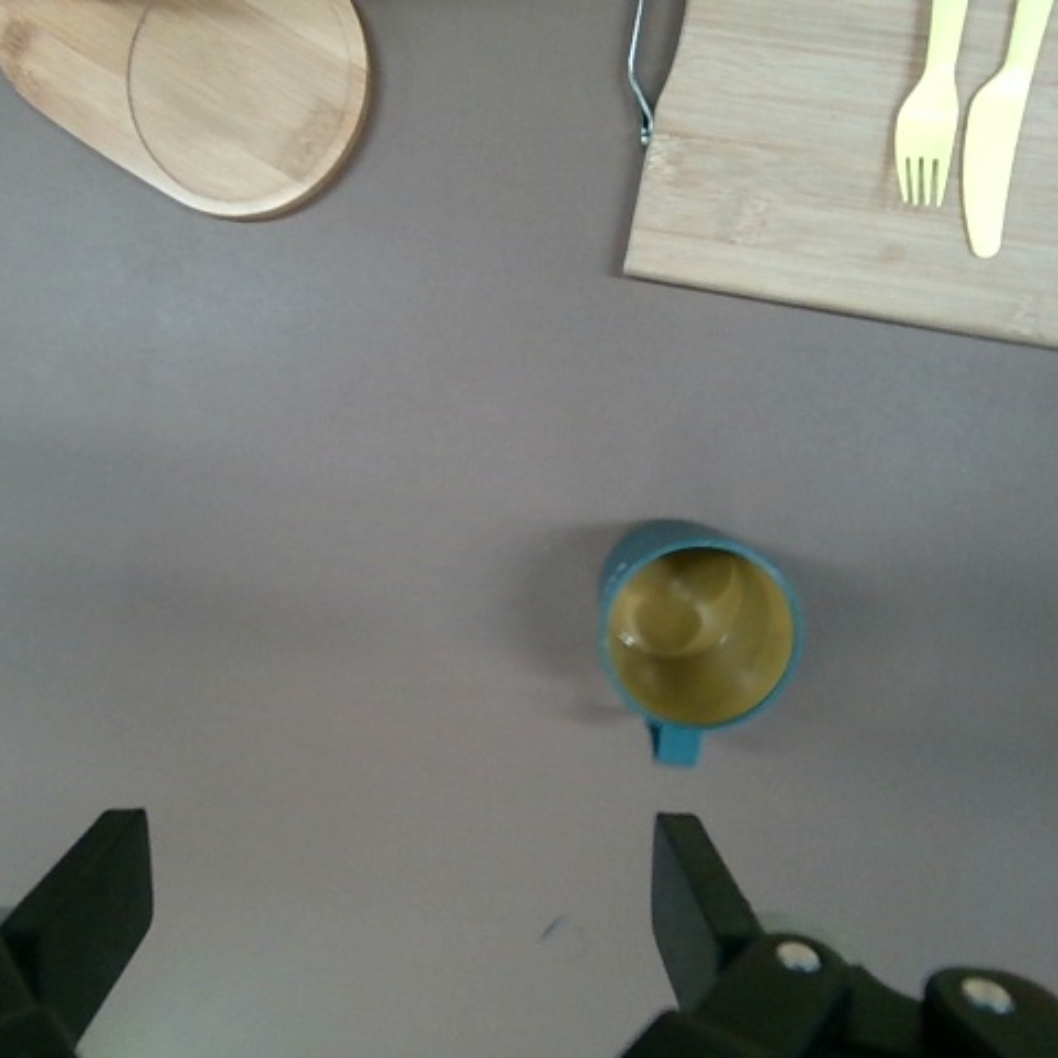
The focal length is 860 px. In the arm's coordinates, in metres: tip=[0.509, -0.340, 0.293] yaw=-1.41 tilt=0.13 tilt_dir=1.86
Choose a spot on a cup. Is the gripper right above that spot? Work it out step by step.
Cup: pixel (699, 616)
Going straight down, the gripper lands at: (507, 594)
Gap right in the image ≈ 0.100 m
Gap up in the image ≈ -0.011 m
Image right, in the arm's axes = (cos(yaw), sin(yaw)) = (cos(-1.41), sin(-1.41)) = (0.160, -0.987)
Image up, in the arm's axes = (-sin(yaw), cos(yaw)) = (0.987, 0.160)
Move = gap right × image right + gap up × image up = 0.100 × (0.160, -0.987) + (-0.011) × (0.987, 0.160) = (0.005, -0.100) m
New position = tip + move = (0.509, -0.340) + (0.005, -0.100) = (0.514, -0.440) m
Distance to move = √(0.005² + (-0.100)²) = 0.100 m
Lined up (within 0.02 m)? 0.100 ≥ 0.02, so no
